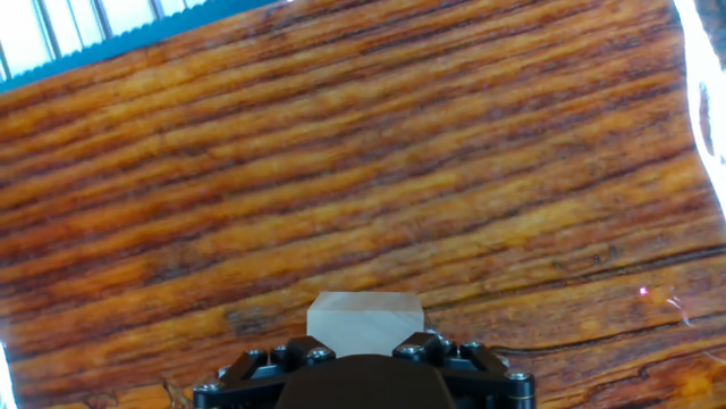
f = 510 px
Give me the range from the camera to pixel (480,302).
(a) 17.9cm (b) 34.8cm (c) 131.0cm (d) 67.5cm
b
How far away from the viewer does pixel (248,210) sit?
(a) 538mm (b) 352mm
b
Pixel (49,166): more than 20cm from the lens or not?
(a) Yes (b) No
a
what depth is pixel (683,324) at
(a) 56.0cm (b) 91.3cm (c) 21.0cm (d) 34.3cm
d
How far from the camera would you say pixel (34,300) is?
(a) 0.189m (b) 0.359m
b
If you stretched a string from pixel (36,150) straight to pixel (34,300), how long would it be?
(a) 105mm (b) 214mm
a
